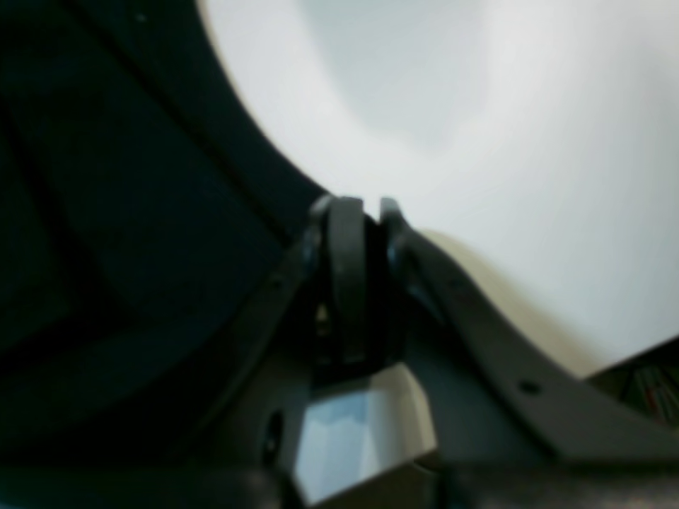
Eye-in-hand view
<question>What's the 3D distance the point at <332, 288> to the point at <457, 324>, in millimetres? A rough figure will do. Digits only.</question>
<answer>40</answer>
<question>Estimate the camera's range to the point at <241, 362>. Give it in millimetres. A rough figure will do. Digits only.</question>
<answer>64</answer>
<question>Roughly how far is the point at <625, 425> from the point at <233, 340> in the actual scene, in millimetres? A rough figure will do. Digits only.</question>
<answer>61</answer>
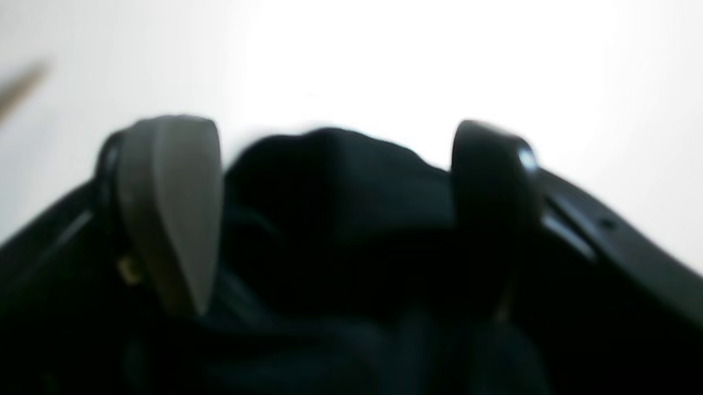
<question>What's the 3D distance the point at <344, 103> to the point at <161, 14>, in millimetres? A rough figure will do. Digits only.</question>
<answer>134</answer>
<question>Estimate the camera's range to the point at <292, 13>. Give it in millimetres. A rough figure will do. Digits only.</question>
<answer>314</answer>
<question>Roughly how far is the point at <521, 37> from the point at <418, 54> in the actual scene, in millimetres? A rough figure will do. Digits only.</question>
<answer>79</answer>
